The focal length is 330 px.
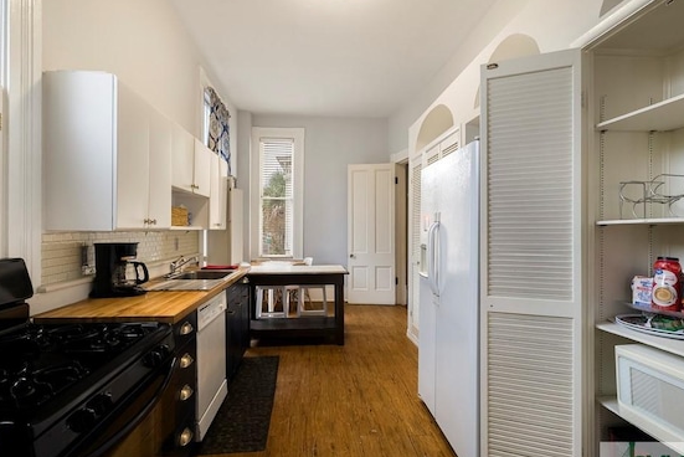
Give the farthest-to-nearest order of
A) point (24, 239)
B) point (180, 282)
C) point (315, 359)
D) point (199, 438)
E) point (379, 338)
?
point (379, 338), point (315, 359), point (180, 282), point (199, 438), point (24, 239)

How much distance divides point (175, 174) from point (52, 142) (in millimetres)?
799

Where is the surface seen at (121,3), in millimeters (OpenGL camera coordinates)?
(-1418, 1441, -2088)

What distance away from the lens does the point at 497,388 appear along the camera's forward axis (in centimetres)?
167

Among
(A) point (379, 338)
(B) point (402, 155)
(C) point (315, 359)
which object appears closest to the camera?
(C) point (315, 359)

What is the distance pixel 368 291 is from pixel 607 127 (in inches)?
170

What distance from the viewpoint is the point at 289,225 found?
577 cm

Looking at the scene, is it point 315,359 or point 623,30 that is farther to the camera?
point 315,359

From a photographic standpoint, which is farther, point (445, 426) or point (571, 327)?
point (445, 426)

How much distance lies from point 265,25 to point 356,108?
2482mm

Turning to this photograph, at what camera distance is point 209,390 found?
201cm

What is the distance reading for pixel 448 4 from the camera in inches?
115

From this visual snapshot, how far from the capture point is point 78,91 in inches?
58.8

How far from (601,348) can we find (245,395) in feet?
7.45

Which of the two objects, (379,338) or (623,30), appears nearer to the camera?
(623,30)

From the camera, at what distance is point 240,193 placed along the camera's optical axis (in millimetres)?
4416

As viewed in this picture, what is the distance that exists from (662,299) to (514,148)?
0.88m

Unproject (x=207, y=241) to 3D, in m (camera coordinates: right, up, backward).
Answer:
(-1.64, -0.16, -4.00)

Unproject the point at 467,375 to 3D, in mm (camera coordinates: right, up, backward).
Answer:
(649, -767, -1753)

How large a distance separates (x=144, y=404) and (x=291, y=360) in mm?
2216

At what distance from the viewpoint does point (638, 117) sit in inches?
57.0

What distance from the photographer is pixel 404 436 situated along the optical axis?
6.83 ft

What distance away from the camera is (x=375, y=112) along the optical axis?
5.65m
